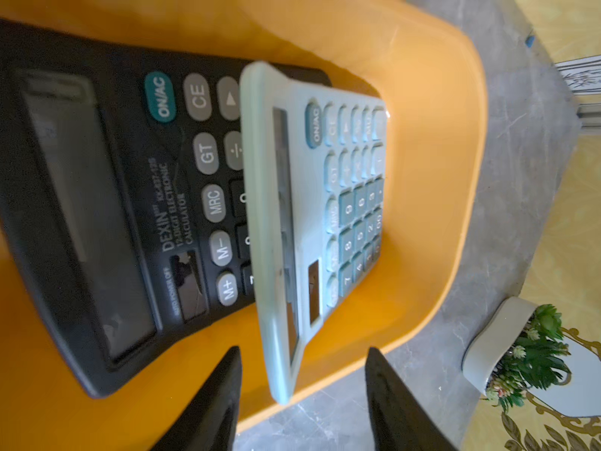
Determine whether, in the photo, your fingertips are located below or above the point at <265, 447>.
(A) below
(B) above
(B) above
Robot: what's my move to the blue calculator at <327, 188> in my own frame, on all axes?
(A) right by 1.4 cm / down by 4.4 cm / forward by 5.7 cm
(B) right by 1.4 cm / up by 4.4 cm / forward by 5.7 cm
(B) right by 1.4 cm / up by 4.4 cm / forward by 5.7 cm
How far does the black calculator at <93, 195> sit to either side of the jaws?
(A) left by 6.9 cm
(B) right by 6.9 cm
(A) left by 6.9 cm
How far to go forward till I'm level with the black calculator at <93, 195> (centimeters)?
1.6 cm
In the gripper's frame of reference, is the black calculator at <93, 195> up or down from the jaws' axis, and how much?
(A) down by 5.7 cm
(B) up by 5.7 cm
(B) up by 5.7 cm
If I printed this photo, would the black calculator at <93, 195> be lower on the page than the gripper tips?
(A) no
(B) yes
(A) no
